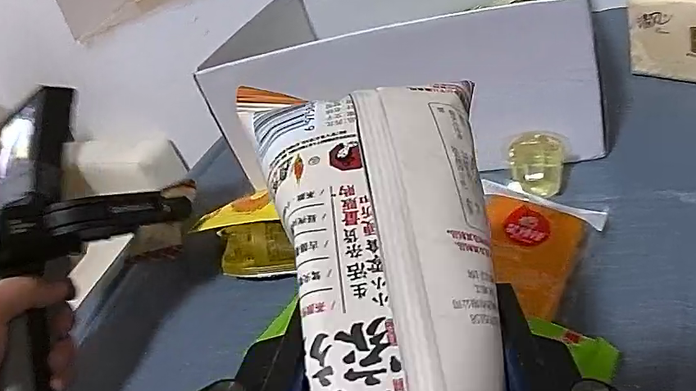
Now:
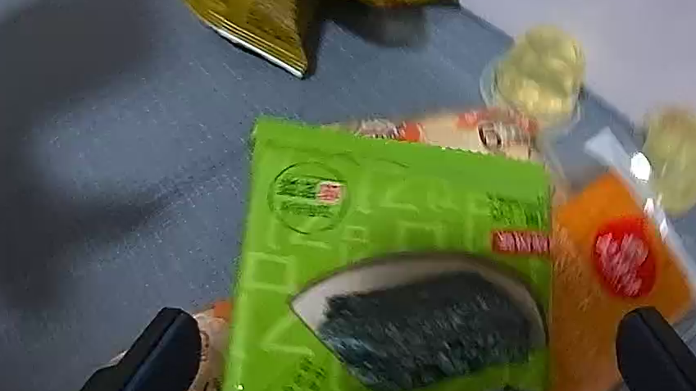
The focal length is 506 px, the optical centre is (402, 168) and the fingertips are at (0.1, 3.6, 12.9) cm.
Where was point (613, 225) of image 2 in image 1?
[510, 217]
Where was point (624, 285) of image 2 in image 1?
[533, 239]
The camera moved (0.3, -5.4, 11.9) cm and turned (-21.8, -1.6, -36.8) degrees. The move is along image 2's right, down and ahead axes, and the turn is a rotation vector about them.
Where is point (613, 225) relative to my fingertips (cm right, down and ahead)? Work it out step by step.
Same point in image 1: (510, 217)
Lens distortion: significant, but it mostly cancels in the depth
Corrected for the turn = (510, 217) rotated by (21.8, 1.6, 36.8) degrees = (534, 96)
Shift in y = 96 - 225 = -129 px
Pixels from centre = 96 - 168 = -72 px
Depth = (focal length * move down - pixels from centre * move ahead) / shift = (506 * (-5.4) - (-72) * 11.9) / (-129) = (-2732.4 - (-856.8)) / (-129) = -1875.6 / (-129) = 14.5 cm
Right of the camera ~ 6.5 cm
Down from the camera ~ 1.7 cm
Offset = (right, down, depth) - fingertips = (6.5, 1.7, 14.5) - (0.1, 3.6, 12.9) = (6.4, -1.9, 1.6) cm
Is that point where the fingertips would close? no
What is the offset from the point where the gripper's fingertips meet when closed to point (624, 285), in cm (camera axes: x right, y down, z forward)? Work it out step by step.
Same point in image 1: (533, 239)
Lens distortion: significant, but it mostly cancels in the depth
Corrected for the turn = (533, 239) rotated by (21.8, 1.6, 36.8) degrees = (537, 127)
Shift in y = 127 - 285 = -158 px
Pixels from centre = 127 - 168 = -41 px
Depth = (focal length * move down - pixels from centre * move ahead) / shift = (506 * (-5.4) - (-41) * 11.9) / (-158) = (-2732.4 - (-487.9)) / (-158) = -2244.5 / (-158) = 14.2 cm
Right of the camera ~ 6.8 cm
Down from the camera ~ 3.6 cm
Offset = (right, down, depth) - fingertips = (6.8, 3.6, 14.2) - (0.1, 3.6, 12.9) = (6.7, 0.0, 1.3) cm
Is that point where the fingertips would close? no
